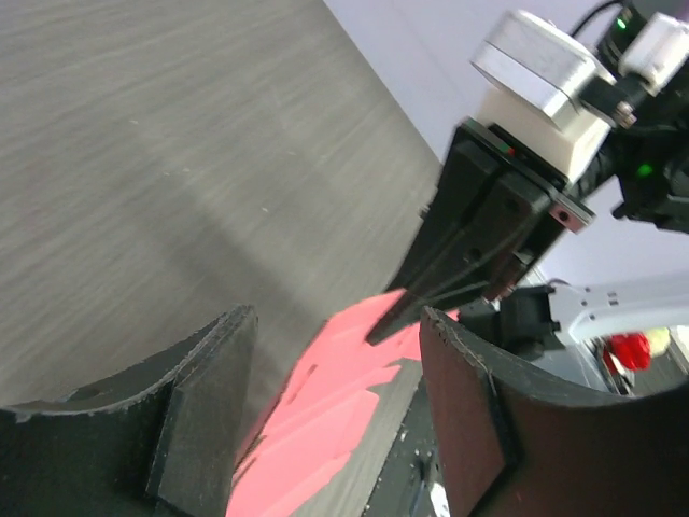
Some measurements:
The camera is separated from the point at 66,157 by 35.2 cm.
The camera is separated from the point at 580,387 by 7.8 cm.
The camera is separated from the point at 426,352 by 13.6 cm.
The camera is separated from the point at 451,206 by 21.9 cm.
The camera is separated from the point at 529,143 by 20.3 cm.
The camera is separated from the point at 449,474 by 10.9 cm.
